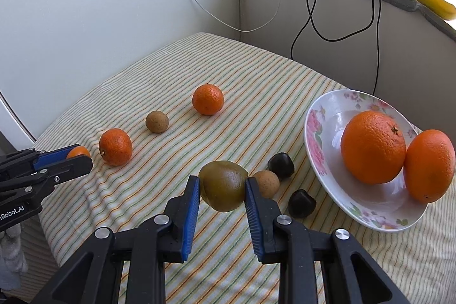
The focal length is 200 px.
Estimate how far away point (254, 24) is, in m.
0.491
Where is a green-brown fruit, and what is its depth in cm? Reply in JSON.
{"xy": [224, 186], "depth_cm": 10.4}
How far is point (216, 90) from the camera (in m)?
0.221
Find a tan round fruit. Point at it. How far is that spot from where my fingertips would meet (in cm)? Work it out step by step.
Where the fingertips would meet: pixel (221, 186), depth ~ 12.9 cm
Tan round fruit: pixel (268, 183), depth ~ 15.0 cm
Forward = object depth - fingertip depth = 15.0 - 12.9 = 2.1 cm
Right of the fingertips ~ 3.8 cm
Down from the fingertips ~ 0.4 cm
Distance = sqrt(forward**2 + right**2 + down**2) = sqrt(2.1**2 + 3.8**2 + 0.4**2) = 4.4 cm
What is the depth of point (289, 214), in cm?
14.9
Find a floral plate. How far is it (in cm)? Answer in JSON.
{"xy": [318, 135], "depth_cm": 17.5}
